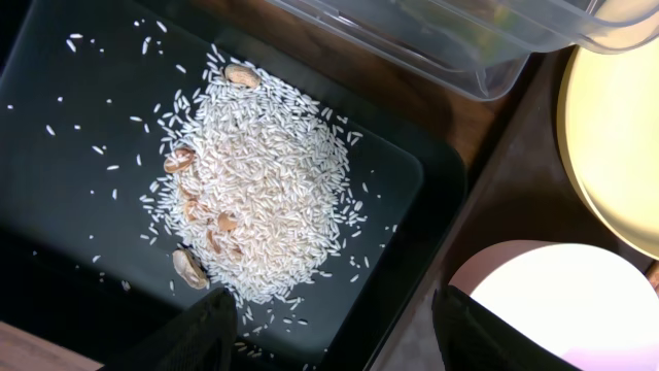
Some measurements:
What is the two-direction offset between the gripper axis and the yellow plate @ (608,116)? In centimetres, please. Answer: right 17.1 cm, up 2.1 cm
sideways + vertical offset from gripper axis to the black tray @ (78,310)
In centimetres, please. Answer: left 14.7 cm, down 7.8 cm
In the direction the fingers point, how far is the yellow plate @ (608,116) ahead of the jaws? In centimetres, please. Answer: 13.3 cm
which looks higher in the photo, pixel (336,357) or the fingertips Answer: the fingertips
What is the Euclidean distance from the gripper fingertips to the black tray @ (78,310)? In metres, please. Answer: 0.181 m
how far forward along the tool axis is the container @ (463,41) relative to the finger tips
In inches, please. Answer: 5.0 in
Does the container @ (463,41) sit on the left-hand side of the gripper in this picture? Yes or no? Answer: no
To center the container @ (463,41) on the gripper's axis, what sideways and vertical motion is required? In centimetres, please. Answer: right 7.2 cm, up 6.3 cm
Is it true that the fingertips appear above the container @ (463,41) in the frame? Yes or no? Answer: no
